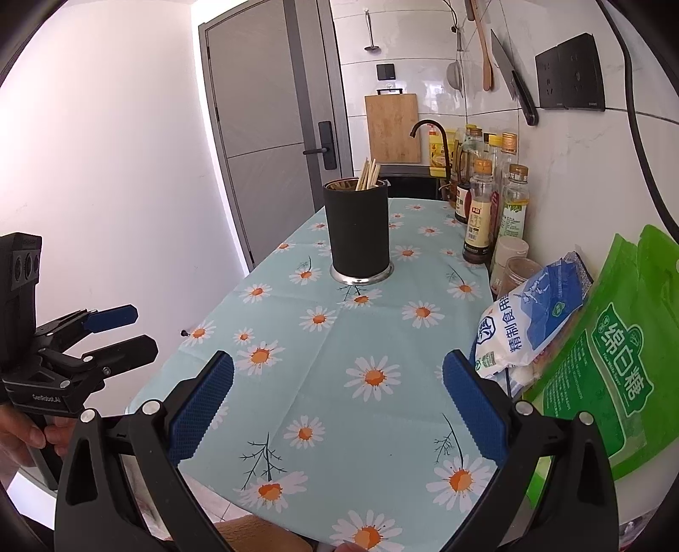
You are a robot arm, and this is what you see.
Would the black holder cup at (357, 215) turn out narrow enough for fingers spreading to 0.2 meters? Yep.
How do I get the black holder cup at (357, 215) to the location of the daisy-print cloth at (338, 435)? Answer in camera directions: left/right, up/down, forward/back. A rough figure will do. 0.03 meters to the left, 0.26 meters down, 0.16 meters back.
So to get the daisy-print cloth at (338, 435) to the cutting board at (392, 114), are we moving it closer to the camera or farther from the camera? Farther.
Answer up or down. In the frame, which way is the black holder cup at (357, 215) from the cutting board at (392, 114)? Down.
